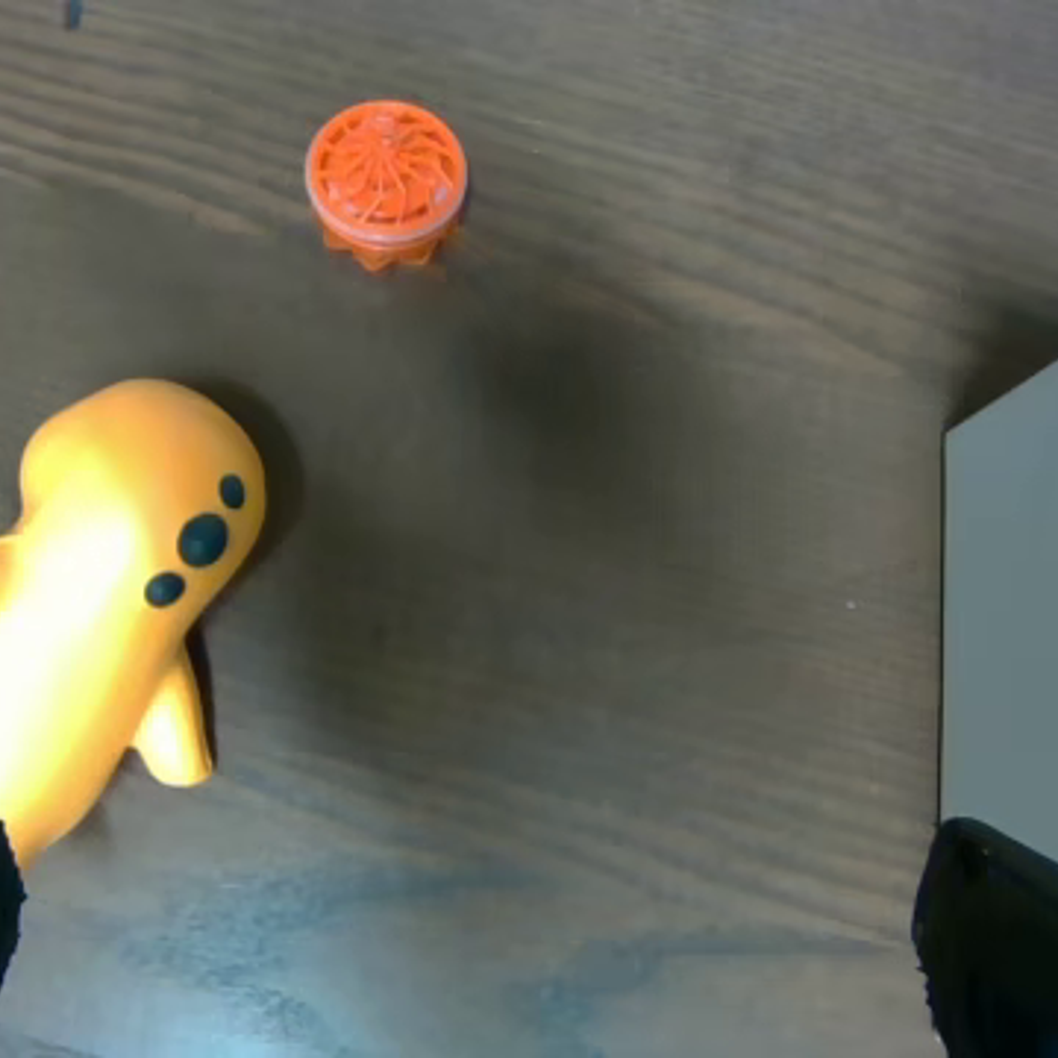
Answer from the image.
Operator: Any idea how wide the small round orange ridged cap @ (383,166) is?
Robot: 50 mm.
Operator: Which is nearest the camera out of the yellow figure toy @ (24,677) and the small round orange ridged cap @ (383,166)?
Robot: The yellow figure toy.
